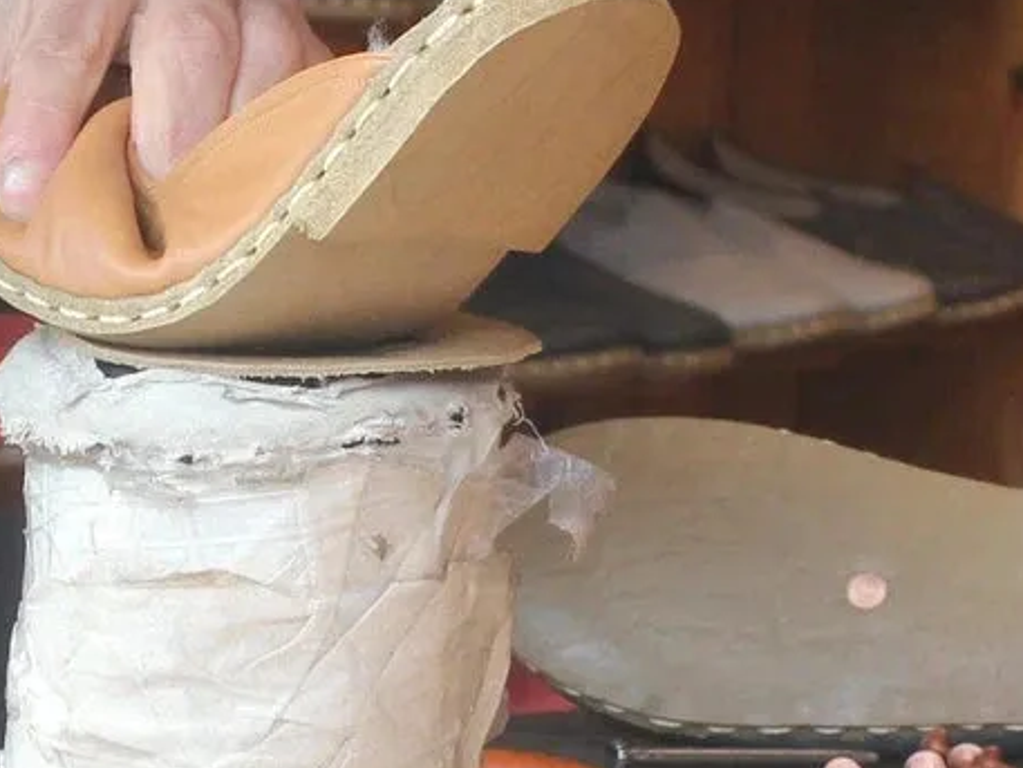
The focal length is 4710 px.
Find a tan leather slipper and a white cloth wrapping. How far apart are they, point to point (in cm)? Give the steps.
Tan leather slipper: at (343, 175), depth ≈ 124.2 cm
White cloth wrapping: at (249, 666), depth ≈ 130.9 cm
Difference in the image plane ≈ 13.4 cm
Depth difference = 130.9 − 124.2 = 6.7 cm
Straight-line distance = √(difference in the image plane² + depth difference²) = √(13.4² + 6.7²) = 15.0 cm
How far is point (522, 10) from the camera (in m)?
1.21
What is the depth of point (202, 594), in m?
1.31
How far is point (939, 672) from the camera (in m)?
1.66
